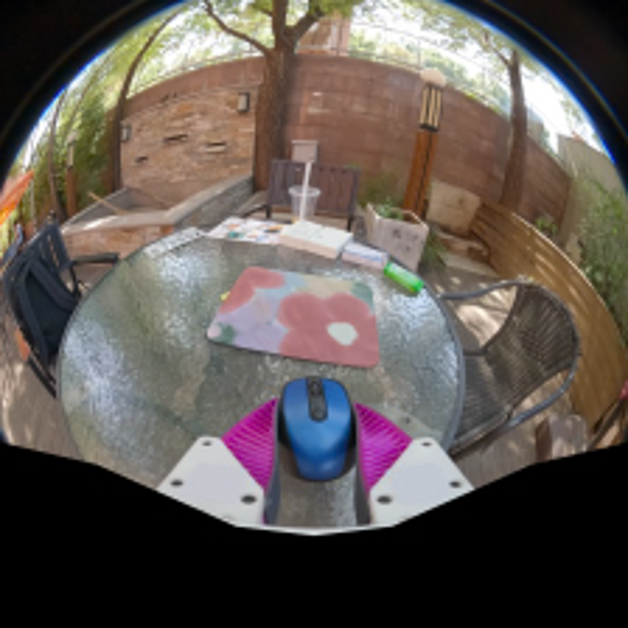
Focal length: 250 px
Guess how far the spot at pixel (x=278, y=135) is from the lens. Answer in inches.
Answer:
100.8 inches
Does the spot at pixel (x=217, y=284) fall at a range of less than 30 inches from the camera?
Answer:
Yes
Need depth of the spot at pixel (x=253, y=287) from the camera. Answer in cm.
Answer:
43.7 centimeters
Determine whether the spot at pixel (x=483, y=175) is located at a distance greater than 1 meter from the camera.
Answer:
Yes
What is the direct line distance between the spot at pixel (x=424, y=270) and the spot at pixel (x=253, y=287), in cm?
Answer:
213.0 centimeters
